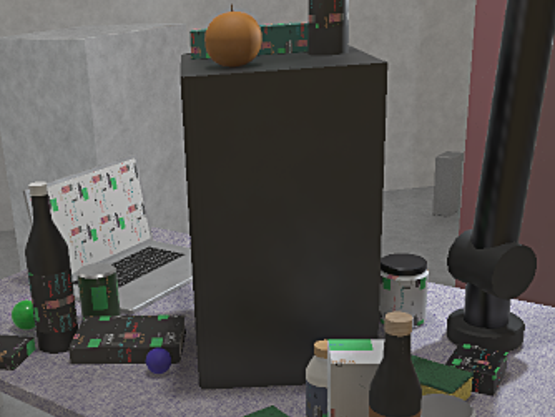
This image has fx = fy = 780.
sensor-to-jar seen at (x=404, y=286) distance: 1.4 meters
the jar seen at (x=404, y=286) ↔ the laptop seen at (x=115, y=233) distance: 0.7 meters
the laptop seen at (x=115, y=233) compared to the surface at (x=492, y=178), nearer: The surface at (x=492, y=178)
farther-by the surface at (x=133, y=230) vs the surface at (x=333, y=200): 0.7 meters
